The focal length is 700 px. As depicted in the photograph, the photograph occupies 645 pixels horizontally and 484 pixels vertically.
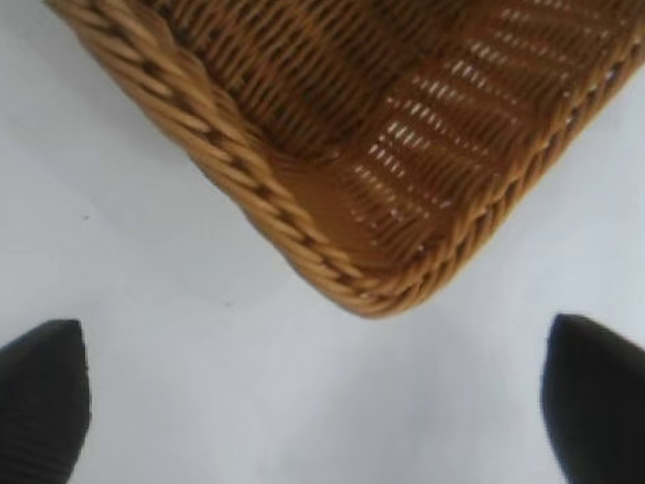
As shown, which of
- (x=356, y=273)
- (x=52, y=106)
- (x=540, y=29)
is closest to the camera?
(x=356, y=273)

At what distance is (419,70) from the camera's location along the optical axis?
1.014 feet

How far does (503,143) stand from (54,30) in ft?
0.562

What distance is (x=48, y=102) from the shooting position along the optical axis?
0.261m

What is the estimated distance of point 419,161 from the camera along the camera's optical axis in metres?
0.283

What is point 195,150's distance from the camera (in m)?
0.196

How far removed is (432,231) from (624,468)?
0.512 ft

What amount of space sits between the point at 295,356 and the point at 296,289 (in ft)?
0.117

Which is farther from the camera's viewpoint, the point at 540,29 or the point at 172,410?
the point at 172,410

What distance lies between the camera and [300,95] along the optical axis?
29.1 cm

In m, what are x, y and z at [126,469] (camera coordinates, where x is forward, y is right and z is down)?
(0.318, -0.088, 0.102)

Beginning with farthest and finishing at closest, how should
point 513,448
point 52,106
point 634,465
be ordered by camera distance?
point 513,448
point 52,106
point 634,465

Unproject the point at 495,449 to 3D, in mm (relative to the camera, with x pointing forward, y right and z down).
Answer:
(434, 106, 127)

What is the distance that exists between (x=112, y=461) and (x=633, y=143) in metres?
0.331

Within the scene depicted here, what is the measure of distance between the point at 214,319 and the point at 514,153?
0.150 metres

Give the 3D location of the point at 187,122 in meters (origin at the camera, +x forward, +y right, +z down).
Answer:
(0.191, -0.037, -0.033)

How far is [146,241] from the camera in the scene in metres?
0.290

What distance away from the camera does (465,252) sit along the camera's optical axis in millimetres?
247

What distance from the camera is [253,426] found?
345 mm

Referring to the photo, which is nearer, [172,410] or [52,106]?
[52,106]

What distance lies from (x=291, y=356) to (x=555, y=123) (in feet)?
0.547

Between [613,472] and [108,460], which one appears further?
[108,460]

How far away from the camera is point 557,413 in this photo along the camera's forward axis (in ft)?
0.395
